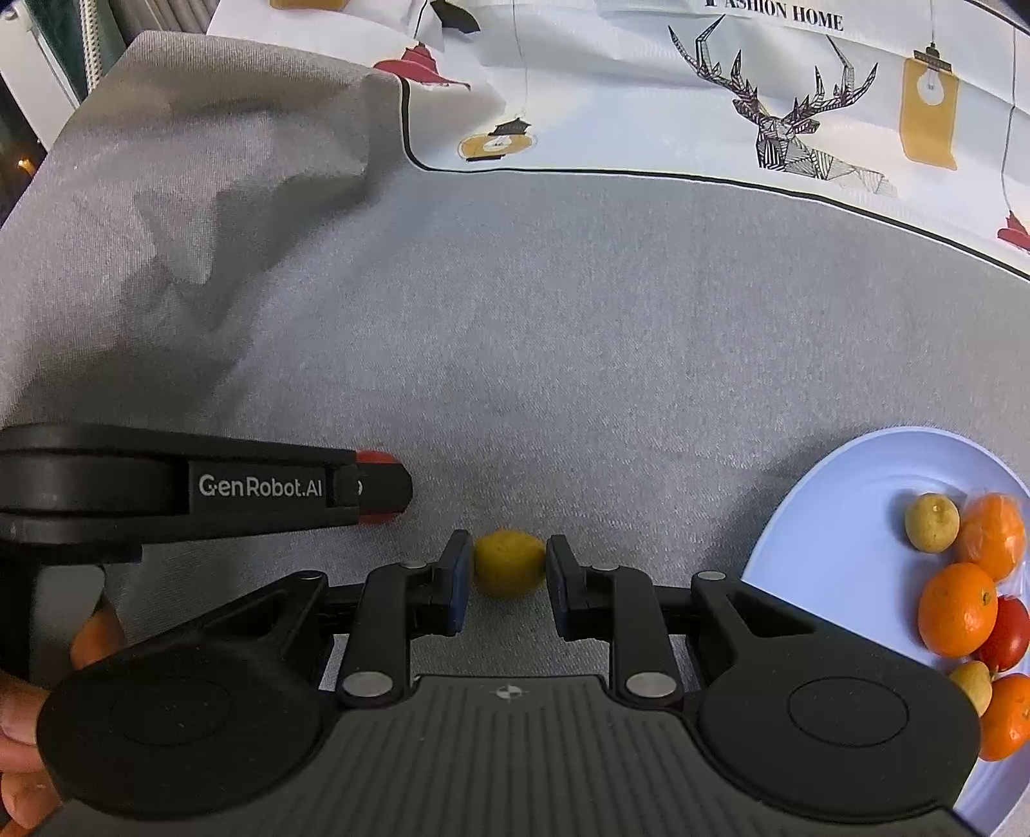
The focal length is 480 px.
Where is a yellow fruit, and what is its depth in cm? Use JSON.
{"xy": [509, 559], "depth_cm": 13.4}
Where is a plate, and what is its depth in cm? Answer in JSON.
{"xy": [835, 553], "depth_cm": 16.3}
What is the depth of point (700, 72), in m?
0.309
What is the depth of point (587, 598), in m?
0.096
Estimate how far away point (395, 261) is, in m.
0.293
